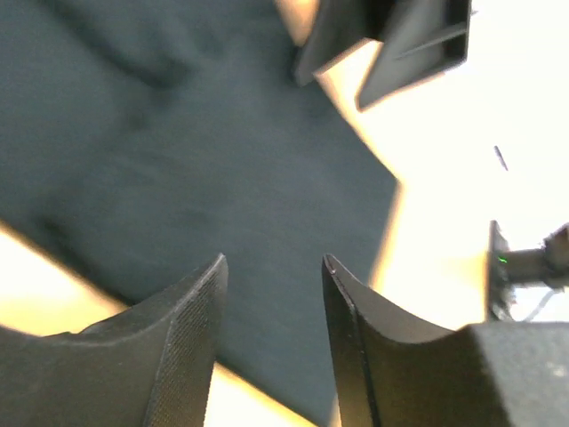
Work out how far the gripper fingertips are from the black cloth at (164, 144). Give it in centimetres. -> 10.3
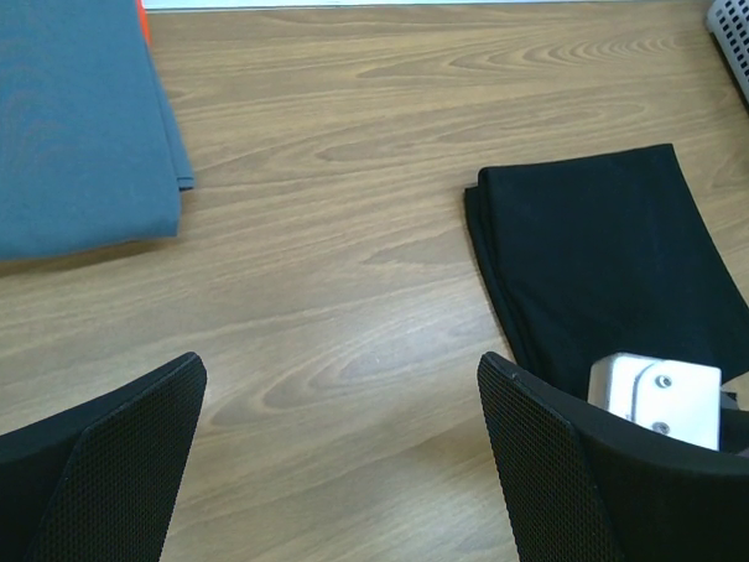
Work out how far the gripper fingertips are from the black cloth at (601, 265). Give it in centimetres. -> 37.1
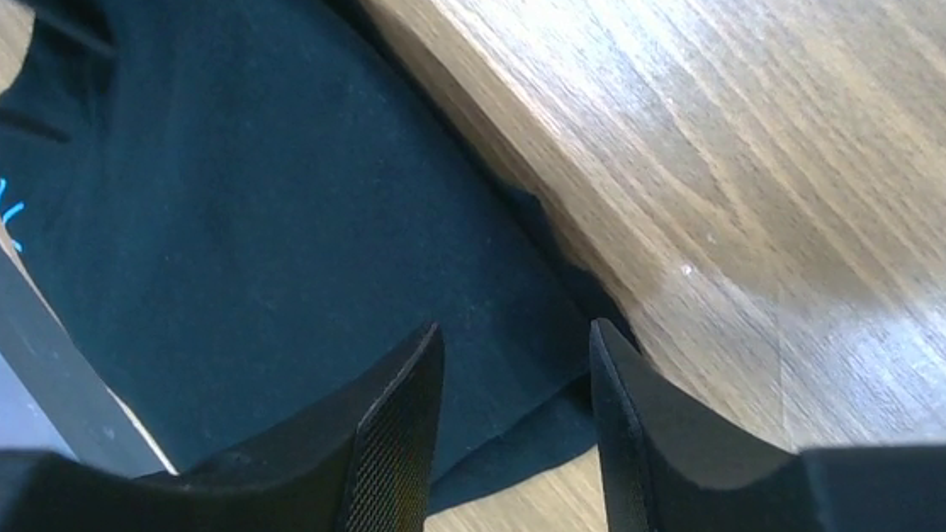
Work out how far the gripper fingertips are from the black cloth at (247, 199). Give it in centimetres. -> 14.4
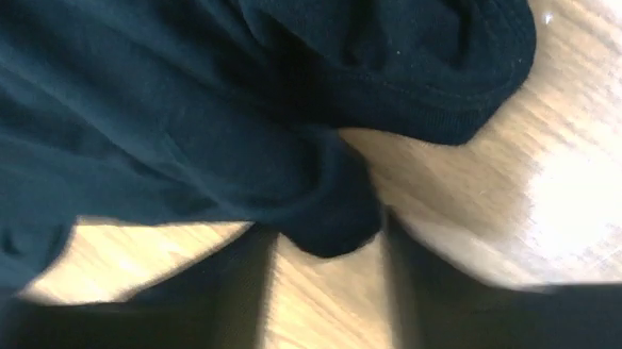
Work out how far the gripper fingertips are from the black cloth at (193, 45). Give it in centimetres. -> 7.2
